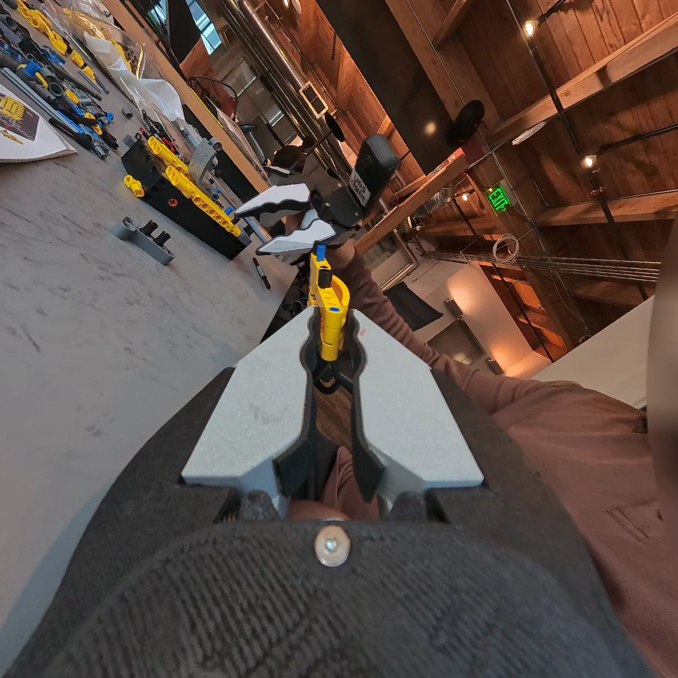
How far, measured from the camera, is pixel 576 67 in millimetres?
2668

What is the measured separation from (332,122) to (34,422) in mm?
4712

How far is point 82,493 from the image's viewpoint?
0.070 metres

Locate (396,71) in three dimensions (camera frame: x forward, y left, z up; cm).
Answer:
(350.4, -65.9, 315.7)

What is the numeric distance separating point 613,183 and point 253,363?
14.561ft

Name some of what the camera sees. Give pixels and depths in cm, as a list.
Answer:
- desk (77, 310): 10.4 cm
- small yellow sub-assembly (328, 307): 13.0 cm

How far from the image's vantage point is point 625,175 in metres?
2.946

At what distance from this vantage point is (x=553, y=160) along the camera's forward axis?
3.469 meters

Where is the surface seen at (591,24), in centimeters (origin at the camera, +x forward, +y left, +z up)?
(237.9, -198.8, 249.1)

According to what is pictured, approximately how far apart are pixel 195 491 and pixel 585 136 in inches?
170.95

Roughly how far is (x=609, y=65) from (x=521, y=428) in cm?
332.3

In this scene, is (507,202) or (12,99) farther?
(507,202)

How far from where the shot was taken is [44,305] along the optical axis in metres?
0.095

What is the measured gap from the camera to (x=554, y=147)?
3.348 meters

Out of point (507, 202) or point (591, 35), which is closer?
point (591, 35)

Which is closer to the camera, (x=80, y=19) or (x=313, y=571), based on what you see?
(x=313, y=571)

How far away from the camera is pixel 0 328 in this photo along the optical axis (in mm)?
79

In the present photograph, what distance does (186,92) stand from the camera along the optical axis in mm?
687
